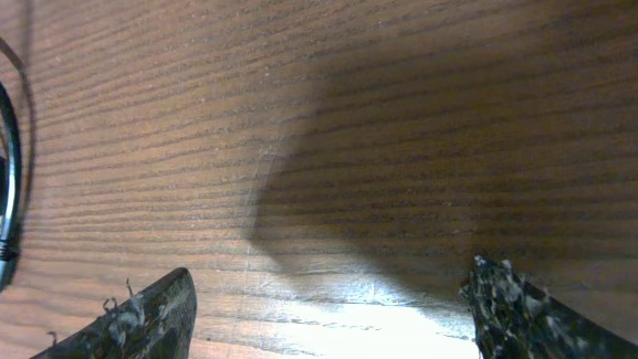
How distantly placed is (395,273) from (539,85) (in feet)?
0.203

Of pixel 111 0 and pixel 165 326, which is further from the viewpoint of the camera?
pixel 111 0

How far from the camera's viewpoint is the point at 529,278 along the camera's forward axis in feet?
0.300

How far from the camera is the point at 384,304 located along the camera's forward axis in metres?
0.106

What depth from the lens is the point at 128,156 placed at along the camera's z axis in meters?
0.135

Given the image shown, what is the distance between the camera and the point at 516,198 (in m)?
0.090

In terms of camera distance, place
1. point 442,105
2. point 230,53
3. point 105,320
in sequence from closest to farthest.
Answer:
1. point 105,320
2. point 442,105
3. point 230,53

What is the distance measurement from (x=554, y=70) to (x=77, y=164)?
0.167 metres

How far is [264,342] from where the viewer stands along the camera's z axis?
124 mm

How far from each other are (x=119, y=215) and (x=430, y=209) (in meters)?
0.116

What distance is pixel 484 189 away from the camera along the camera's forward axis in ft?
0.303

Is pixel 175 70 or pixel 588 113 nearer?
pixel 588 113

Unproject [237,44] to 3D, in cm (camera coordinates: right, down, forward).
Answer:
(-2.6, -4.2, 11.3)

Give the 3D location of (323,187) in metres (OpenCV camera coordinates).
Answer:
(0.001, 0.002, 0.109)

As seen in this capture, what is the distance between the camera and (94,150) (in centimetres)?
14.1

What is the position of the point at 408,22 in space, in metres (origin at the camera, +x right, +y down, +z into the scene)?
(0.024, -0.042, 0.093)

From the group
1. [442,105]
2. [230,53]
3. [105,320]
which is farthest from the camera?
[230,53]

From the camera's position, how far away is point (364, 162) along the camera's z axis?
10.3cm

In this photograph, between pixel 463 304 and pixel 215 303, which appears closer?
pixel 463 304

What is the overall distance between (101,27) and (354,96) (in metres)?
0.101

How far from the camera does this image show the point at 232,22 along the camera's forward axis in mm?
112

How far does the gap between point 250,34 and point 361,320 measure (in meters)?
0.094

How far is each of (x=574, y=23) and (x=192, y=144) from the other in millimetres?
114
